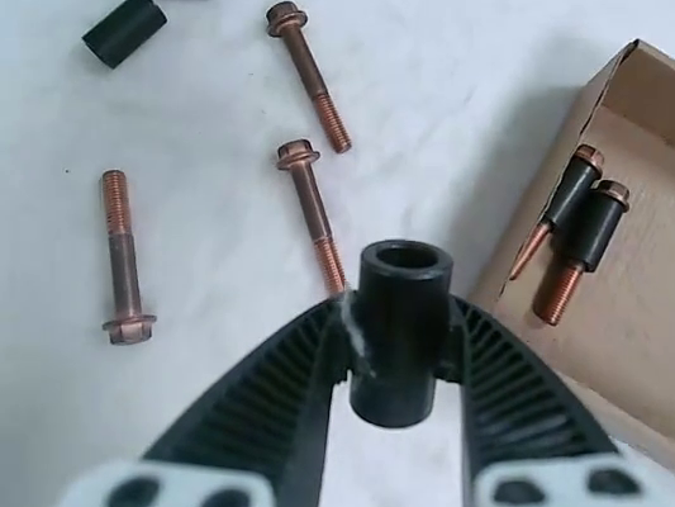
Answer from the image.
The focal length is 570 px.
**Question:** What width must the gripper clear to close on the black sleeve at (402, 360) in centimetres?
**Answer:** approximately 2.2 centimeters

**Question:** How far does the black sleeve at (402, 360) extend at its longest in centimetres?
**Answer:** approximately 4.2 centimeters

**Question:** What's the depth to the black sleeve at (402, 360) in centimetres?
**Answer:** approximately 12.2 centimeters

